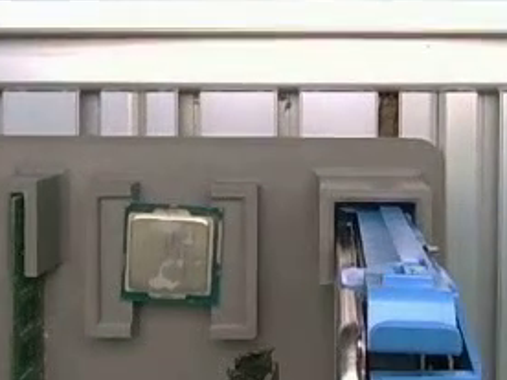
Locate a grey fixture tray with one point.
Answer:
188,166
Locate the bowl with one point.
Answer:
Can't see any bowl
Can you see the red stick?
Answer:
No
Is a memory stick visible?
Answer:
Yes
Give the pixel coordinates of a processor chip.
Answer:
171,256
